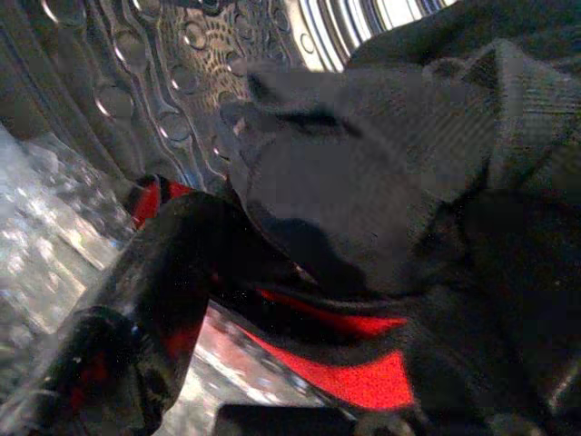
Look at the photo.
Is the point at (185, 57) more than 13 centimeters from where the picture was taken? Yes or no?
Yes.
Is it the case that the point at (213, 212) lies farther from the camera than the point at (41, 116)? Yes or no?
No.
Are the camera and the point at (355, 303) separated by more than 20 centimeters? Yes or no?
No.
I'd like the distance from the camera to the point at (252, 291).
Roughly 10.4 centimeters.
